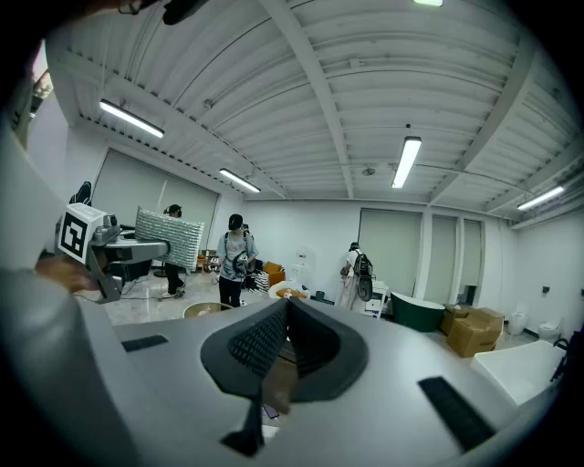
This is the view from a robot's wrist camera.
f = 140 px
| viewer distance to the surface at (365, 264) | 2.38 metres |
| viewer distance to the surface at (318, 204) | 3.85 metres |
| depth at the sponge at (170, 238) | 0.19 metres |
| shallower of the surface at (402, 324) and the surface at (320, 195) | the surface at (402, 324) |
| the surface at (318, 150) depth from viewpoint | 2.08 metres |
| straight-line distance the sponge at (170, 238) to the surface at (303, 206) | 3.97 metres |
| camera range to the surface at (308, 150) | 2.10 metres |
